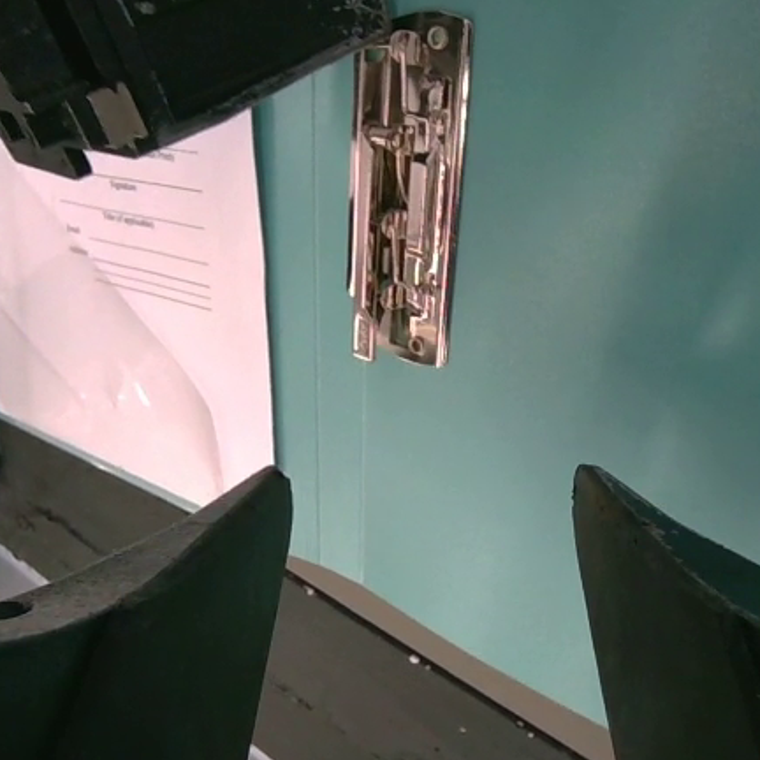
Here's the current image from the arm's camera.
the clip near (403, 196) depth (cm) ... 21
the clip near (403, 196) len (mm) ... 103
